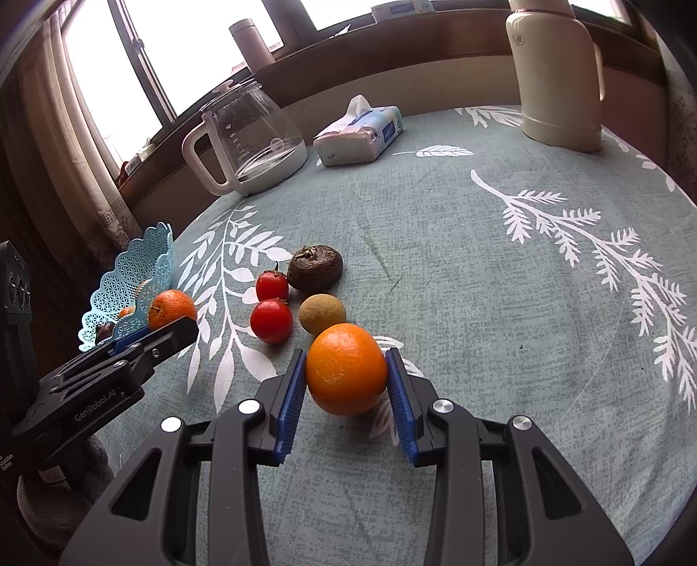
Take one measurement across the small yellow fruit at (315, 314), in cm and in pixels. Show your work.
Real span ≈ 2.8 cm
Endpoints: (299, 322), (341, 302)
Apparent span = √((341 - 299)² + (322 - 302)²) = 47 px
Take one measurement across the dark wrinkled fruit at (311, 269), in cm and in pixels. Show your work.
Real span ≈ 4.0 cm
Endpoints: (288, 269), (342, 269)
Apparent span = 342 - 288 = 54 px
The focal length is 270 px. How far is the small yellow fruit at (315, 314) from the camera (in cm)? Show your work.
Depth = focal length · real span / apparent span = 270 · 2.8 / 47 = 16.1 cm
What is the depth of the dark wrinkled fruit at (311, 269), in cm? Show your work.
Depth = focal length · real span / apparent span = 270 · 4.0 / 54 = 20.0 cm
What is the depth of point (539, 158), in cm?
20.8
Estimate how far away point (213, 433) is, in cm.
6.6
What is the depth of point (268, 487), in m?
0.11
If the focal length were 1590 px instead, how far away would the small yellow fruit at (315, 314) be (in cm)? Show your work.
Depth = focal length · real span / apparent span = 1590 · 2.8 / 47 = 94.7 cm
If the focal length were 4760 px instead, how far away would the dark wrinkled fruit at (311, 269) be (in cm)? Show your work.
Depth = focal length · real span / apparent span = 4760 · 4.0 / 54 = 352.6 cm
